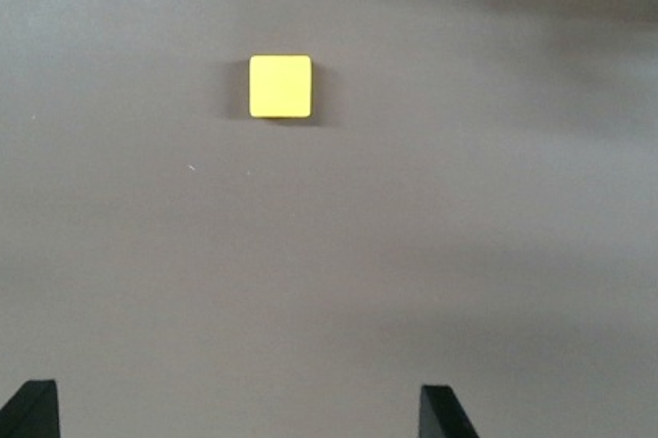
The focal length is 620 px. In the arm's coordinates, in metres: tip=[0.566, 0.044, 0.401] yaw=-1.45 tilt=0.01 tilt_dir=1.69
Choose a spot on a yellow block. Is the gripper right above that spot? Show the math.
Yellow block: at (278, 78)
Going straight down, the gripper lands at: (273, 191)
Gap right in the picture ≈ 0.007 m
Gap up in the picture ≈ 0.101 m
Picture right, in the arm's axes = (cos(yaw), sin(yaw)) = (cos(-1.45), sin(-1.45)) = (0.121, -0.993)
Picture up, in the arm's axes = (-sin(yaw), cos(yaw)) = (0.993, 0.121)
Move = gap right × picture right + gap up × picture up = 0.007 × (0.121, -0.993) + 0.101 × (0.993, 0.121) = (0.101, 0.005) m
Target = tip + move = (0.566, 0.044) + (0.101, 0.005) = (0.667, 0.049) m
Length of the move = √(0.101² + 0.005²) = 0.101 m
Lined up (within 0.02 m)? 0.101 ≥ 0.02, so no
